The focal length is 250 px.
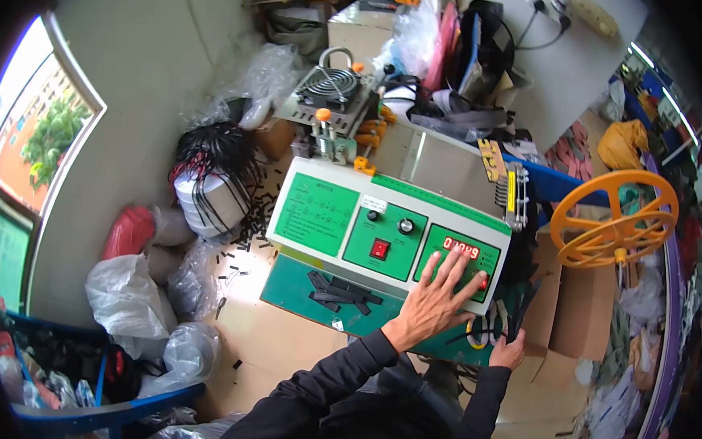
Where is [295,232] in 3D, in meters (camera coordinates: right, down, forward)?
(-0.091, 0.022, 0.402)

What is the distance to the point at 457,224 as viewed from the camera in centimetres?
37.6

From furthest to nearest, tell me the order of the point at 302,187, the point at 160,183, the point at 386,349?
the point at 160,183, the point at 302,187, the point at 386,349

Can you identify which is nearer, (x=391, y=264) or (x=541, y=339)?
(x=391, y=264)

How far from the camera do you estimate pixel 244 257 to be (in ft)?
3.975

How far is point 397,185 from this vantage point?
1.295ft

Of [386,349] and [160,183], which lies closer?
[386,349]

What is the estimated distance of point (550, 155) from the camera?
833 mm

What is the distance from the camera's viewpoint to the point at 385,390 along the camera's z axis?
45.5 cm

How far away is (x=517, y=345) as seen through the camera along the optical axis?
375 mm

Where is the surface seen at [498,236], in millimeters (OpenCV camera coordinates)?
(248, 25, 364)

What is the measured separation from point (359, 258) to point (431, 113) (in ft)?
1.320

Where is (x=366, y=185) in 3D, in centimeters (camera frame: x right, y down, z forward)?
(2.4, -5.4, 39.8)

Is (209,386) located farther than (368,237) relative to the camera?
Yes

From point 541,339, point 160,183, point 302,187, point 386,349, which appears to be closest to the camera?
point 386,349

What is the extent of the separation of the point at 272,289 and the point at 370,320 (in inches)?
8.43

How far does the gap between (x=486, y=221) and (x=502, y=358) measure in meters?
0.291

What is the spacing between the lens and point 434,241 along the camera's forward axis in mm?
378

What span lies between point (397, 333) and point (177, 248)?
1.257 m

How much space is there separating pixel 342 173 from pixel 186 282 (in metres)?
1.111

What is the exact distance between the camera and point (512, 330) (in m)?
0.399

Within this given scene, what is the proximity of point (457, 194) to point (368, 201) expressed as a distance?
27.99 inches

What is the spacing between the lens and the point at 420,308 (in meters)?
0.346
